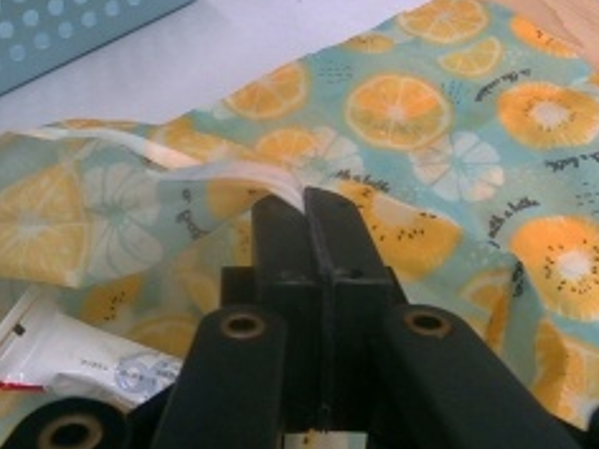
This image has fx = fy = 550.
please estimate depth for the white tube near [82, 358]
It's 17.0 cm away.
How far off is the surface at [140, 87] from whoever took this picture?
The surface at [140, 87] sits about 30.2 cm away.
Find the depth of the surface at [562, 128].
Approximately 26.3 cm.
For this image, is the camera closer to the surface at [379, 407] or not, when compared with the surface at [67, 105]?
yes
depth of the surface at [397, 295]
The camera is 8.8 cm from the surface at [397, 295].
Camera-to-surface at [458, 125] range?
About 27.3 cm from the camera.
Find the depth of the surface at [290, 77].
29.0 cm, roughly.
